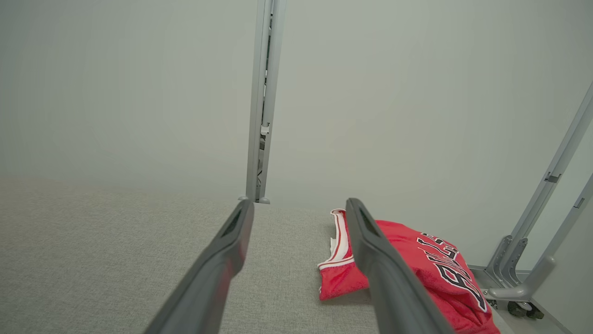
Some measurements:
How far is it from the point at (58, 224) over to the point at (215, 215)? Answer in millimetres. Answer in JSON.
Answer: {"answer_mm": 238}
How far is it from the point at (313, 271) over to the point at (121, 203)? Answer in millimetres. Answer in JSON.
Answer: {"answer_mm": 377}
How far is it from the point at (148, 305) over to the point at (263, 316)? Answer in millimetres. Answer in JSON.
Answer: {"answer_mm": 121}
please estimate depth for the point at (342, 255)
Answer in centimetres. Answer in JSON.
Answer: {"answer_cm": 32.4}
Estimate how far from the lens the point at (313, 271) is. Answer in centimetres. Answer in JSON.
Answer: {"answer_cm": 31.5}
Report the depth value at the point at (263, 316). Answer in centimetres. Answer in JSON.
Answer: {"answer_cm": 24.3}
